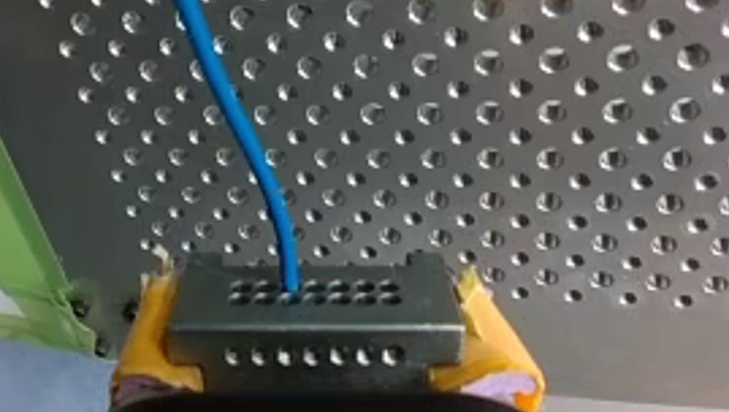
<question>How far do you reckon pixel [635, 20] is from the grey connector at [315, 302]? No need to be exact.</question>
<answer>~17 centimeters</answer>
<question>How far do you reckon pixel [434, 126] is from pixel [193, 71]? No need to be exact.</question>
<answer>~9 centimeters</answer>
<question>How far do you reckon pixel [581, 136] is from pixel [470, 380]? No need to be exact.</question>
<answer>~19 centimeters</answer>
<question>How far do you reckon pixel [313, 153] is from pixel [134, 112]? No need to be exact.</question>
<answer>~7 centimeters</answer>
